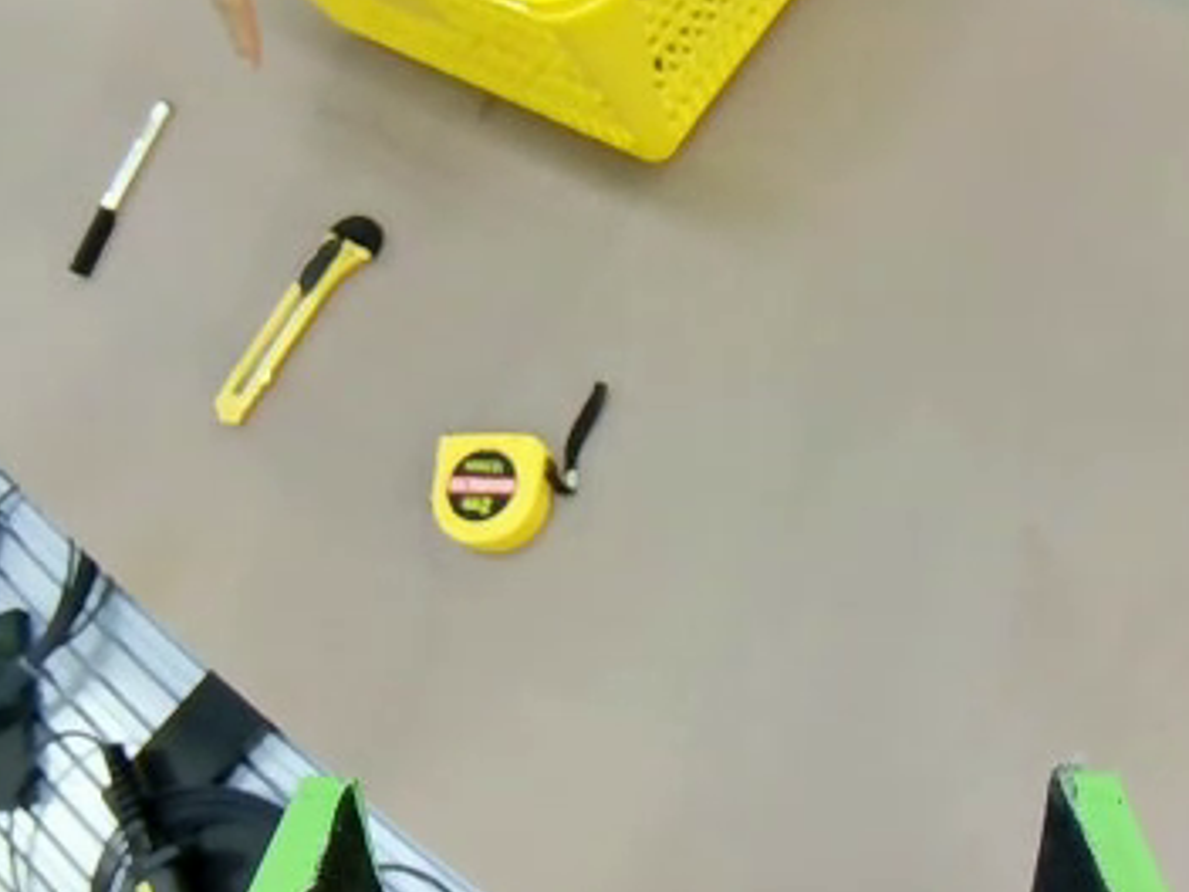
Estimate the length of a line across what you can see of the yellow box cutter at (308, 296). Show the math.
Actual size ~ 14.4 cm
Edges: (216, 413), (370, 220)
Apparent size = sqrt((370 - 216)**2 + (413 - 220)**2) = 247 px
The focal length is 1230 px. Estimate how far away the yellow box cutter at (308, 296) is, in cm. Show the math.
Depth = focal length * actual size / apparent size = 1230 * 14.4 / 247 = 71.7 cm
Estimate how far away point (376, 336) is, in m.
0.678
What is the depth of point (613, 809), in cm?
55.5
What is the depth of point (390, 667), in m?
0.604
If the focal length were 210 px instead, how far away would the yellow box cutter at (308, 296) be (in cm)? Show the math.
Depth = focal length * actual size / apparent size = 210 * 14.4 / 247 = 12.2 cm
